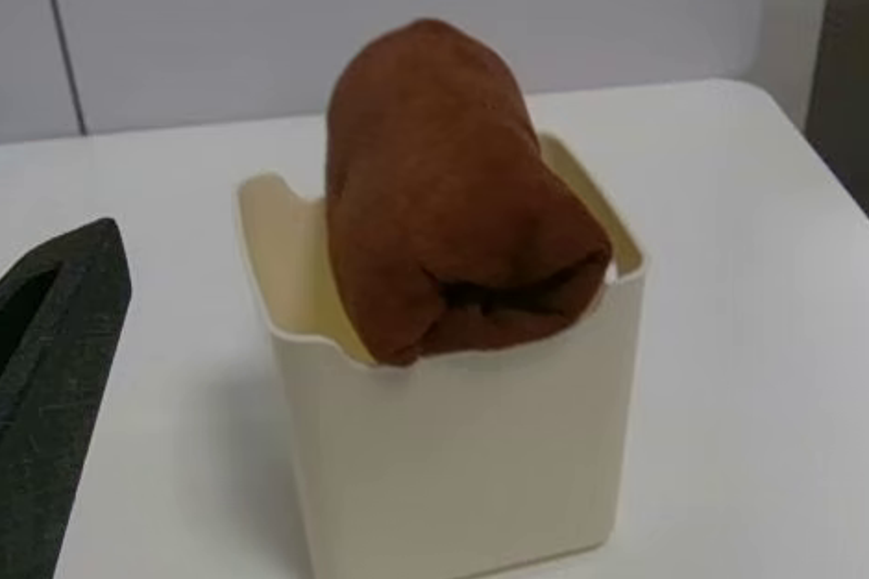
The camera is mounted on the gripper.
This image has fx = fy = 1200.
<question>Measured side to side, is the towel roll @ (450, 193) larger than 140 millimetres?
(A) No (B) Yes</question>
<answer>(A)</answer>
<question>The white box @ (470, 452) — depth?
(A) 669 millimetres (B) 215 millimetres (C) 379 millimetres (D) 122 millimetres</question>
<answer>(C)</answer>
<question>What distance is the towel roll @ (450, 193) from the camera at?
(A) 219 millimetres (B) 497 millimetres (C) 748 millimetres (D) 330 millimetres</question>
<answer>(D)</answer>
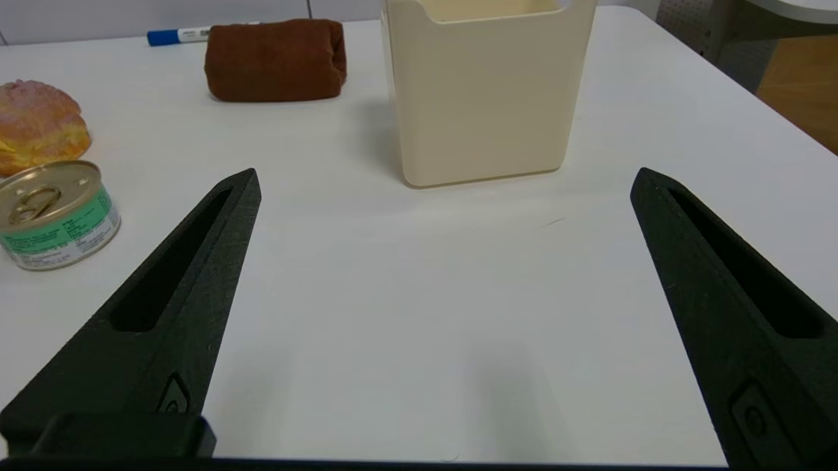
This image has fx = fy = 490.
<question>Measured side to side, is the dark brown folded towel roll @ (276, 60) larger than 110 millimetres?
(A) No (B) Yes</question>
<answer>(A)</answer>
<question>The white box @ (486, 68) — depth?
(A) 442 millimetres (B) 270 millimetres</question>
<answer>(B)</answer>
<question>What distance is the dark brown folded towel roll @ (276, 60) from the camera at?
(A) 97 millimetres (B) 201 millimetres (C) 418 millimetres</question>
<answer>(C)</answer>
